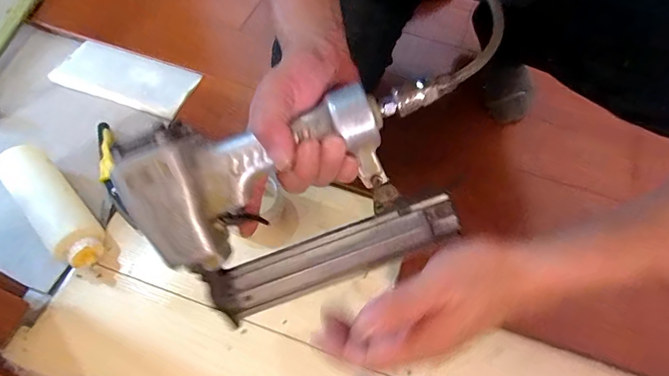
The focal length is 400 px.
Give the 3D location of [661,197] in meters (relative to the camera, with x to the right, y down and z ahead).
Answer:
(0.237, 0.007, 0.293)

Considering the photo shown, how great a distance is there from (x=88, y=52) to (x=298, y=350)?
61.0cm

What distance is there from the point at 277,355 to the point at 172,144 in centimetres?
31.2

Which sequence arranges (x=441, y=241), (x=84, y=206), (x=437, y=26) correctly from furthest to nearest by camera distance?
1. (x=437, y=26)
2. (x=84, y=206)
3. (x=441, y=241)

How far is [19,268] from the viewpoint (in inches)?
20.25

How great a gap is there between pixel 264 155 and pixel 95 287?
373mm

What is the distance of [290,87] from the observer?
29.1 cm

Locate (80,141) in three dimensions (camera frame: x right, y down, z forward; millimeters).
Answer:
(-401, -73, 640)

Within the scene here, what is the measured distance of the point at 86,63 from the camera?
687mm

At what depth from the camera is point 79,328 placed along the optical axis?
19.74 inches

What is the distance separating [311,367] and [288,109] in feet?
1.09

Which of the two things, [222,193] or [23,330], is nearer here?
[222,193]

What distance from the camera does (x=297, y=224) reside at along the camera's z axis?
1.939 ft

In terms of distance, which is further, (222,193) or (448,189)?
(448,189)

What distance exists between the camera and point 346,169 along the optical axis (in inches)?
11.83

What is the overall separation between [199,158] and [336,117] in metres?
0.10

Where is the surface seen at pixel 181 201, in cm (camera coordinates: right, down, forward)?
(-11.0, 0.9, 29.2)

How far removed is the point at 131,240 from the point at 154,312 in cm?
10.7

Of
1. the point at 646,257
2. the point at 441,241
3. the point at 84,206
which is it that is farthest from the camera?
the point at 84,206

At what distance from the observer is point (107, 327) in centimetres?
51.0

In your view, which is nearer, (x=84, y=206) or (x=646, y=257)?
(x=646, y=257)

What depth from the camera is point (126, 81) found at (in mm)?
672

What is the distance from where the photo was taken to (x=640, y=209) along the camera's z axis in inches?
11.34
